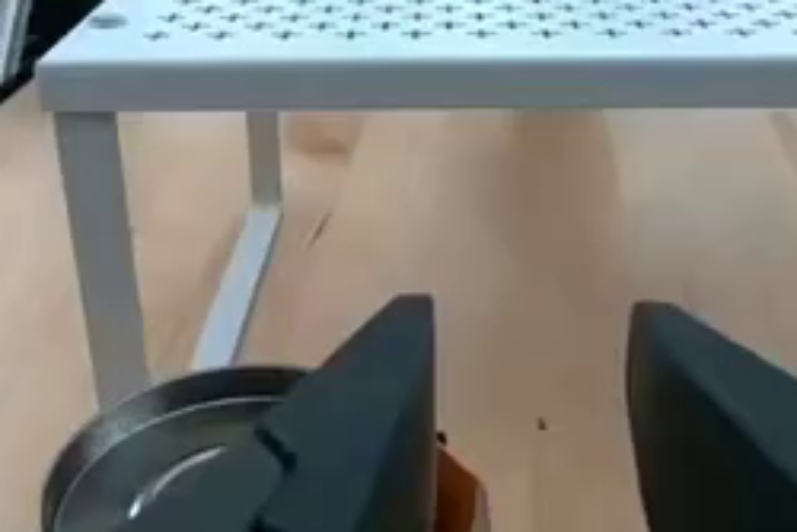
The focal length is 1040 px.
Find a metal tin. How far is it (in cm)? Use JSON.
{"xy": [183, 418], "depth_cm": 22.5}
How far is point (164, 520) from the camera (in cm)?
6.2
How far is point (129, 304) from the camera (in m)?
0.27
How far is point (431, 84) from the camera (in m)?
0.24
